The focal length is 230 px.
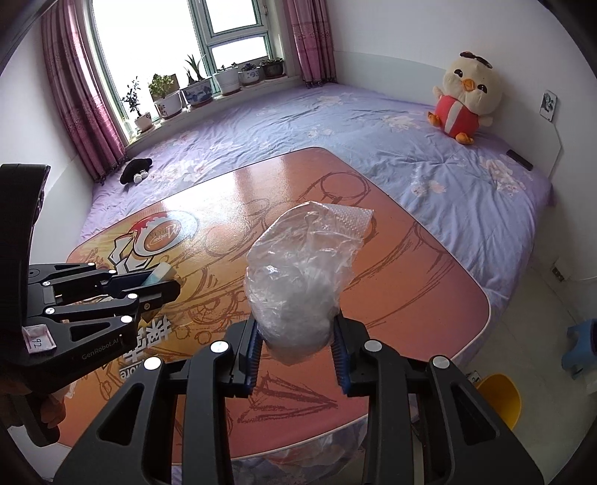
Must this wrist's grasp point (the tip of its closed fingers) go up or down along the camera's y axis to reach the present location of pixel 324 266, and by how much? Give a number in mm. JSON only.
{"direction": "up", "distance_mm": 28}

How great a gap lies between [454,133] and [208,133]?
1401 mm

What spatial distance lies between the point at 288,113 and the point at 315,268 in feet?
4.74

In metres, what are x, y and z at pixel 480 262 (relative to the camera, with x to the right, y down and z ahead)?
(0.444, 0.042, 0.430)

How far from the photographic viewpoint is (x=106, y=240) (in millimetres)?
298

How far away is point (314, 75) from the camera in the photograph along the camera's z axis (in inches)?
58.89

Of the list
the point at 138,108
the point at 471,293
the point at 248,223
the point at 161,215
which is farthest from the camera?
the point at 138,108

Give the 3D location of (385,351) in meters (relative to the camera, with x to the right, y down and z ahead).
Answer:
(0.032, 0.039, 0.072)

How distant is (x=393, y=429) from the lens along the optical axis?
41mm

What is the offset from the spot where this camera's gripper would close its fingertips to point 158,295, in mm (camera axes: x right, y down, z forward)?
(-101, 0, 11)

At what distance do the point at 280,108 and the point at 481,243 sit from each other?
142.4cm

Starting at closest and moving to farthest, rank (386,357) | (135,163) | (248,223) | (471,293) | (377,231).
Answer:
(386,357), (471,293), (377,231), (248,223), (135,163)

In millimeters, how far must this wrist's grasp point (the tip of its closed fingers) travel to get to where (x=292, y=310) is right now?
41

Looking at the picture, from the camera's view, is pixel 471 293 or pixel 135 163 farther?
pixel 135 163

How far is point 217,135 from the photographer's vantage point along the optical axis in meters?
1.21

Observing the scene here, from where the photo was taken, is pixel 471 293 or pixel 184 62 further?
pixel 184 62

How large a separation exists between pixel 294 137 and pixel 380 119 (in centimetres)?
48.6

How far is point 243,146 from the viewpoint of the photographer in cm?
103.7

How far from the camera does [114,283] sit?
132 mm

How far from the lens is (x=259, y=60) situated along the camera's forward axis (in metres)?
1.42

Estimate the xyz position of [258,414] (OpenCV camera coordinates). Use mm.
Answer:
(-27, 116, 124)

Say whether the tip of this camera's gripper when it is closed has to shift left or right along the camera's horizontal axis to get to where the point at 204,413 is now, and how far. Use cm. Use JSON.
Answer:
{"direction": "left", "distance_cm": 2.6}

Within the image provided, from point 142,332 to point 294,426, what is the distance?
164 millimetres

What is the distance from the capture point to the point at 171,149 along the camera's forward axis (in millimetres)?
1207

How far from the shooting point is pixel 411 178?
68.9 centimetres

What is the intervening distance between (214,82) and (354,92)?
107.5 cm

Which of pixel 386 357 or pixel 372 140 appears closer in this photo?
pixel 386 357
